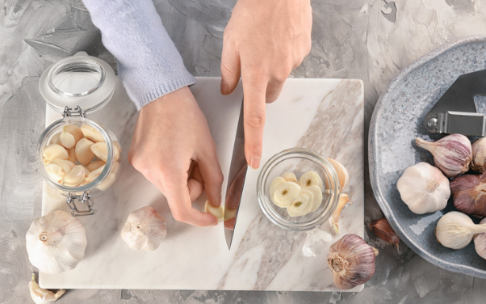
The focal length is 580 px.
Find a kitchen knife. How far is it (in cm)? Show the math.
Location: (234, 182)
Opposite edges: (228, 248), (242, 103)
Span in the image = sqrt((242 - 228)^2 + (248 - 103)^2) = 146 px
Actual span ≈ 12.8 cm
Distance = focal length * actual span / span in the image = 580 * 12.8 / 146 = 50.8 cm
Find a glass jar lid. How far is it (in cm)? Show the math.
Location: (77, 83)
Opposite edges: (39, 87), (115, 79)
Span in the image = sqrt((115 - 39)^2 + (87 - 79)^2) = 76 px
Actual span ≈ 7.2 cm
Distance = focal length * actual span / span in the image = 580 * 7.2 / 76 = 54.9 cm
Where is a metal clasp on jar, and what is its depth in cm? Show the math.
Location: (84, 201)
Opposite edges: (66, 199), (95, 209)
Span in the image = sqrt((95 - 66)^2 + (209 - 199)^2) = 31 px
Actual span ≈ 2.8 cm
Distance = focal length * actual span / span in the image = 580 * 2.8 / 31 = 52.4 cm
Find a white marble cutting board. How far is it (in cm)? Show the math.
Location: (255, 233)
Opposite edges: (42, 284), (362, 136)
Span in the image = sqrt((362 - 42)^2 + (284 - 136)^2) = 353 px
Actual span ≈ 33.5 cm
Distance = focal length * actual span / span in the image = 580 * 33.5 / 353 = 55.0 cm
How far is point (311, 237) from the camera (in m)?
0.54
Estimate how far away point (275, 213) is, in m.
0.52
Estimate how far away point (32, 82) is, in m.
0.58
